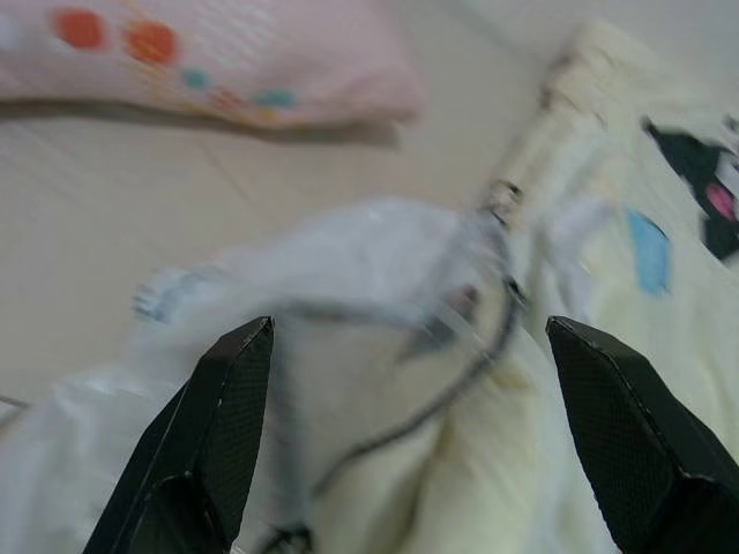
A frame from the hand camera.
In camera coordinates, the spot at (368, 476) has a depth of 305 millimetres.
The distance from the camera to the spot at (183, 461) is 68 millimetres.
A string stretched from the spot at (538, 50) to the spot at (342, 121) would measure 503 millimetres.
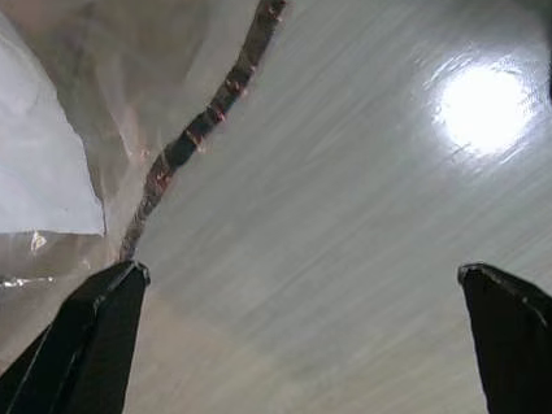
In camera coordinates, the wooden floor at (369, 203) has a depth of 622 millimetres.
The distance from the camera to the spot at (277, 242) is 664 millimetres.
A string stretched from the wooden floor at (369, 203) to the spot at (268, 351) would measure 269 millimetres.
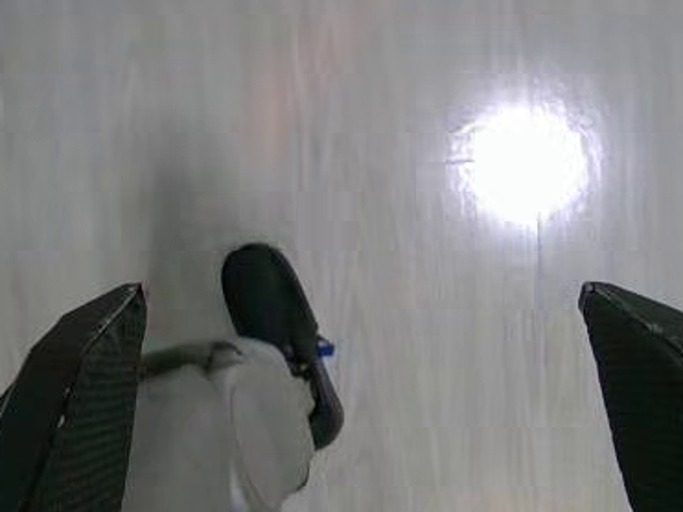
In camera coordinates, the spot at (347, 476) has a depth of 684 millimetres.
The distance from the camera to the spot at (203, 177) is 646 millimetres.
A string stretched from the spot at (440, 350) to the spot at (203, 177) would measure 260 millimetres.
